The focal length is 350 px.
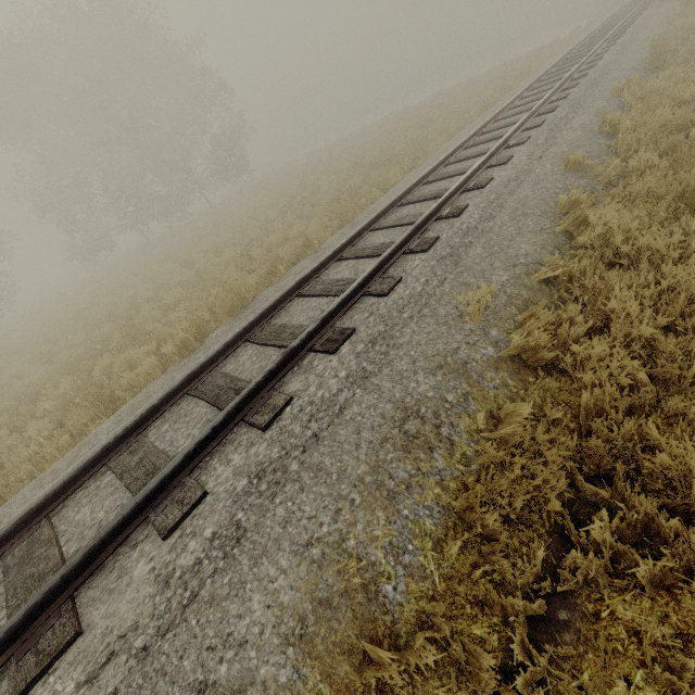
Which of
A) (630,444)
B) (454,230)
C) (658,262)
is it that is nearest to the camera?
(630,444)

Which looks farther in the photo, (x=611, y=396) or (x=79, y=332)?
(x=79, y=332)

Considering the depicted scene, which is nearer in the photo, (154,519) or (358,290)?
(154,519)

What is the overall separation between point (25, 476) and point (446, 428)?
7.11m

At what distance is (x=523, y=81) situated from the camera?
16734 mm

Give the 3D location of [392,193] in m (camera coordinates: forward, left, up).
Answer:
(9.95, -1.29, 4.40)

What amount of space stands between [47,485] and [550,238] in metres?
7.82

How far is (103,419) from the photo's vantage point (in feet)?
20.3

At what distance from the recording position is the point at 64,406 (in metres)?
7.48

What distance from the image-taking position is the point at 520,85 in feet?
53.3

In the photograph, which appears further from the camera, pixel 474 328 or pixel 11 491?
pixel 11 491

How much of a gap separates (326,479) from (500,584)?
1.46m

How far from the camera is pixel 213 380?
4875 millimetres

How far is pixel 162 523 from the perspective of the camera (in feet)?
10.2

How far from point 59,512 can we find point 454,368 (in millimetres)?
4725

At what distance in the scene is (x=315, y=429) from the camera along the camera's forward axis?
3482 millimetres

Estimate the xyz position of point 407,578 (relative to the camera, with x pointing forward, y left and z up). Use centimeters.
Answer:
(241, -42, -160)

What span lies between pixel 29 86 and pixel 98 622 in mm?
32581

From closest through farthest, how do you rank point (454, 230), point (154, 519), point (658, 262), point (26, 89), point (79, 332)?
point (154, 519) → point (658, 262) → point (454, 230) → point (79, 332) → point (26, 89)

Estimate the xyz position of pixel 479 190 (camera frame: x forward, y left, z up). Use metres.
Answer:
(6.72, -2.55, 3.03)

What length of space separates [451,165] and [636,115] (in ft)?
12.9

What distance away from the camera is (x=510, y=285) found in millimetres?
4230
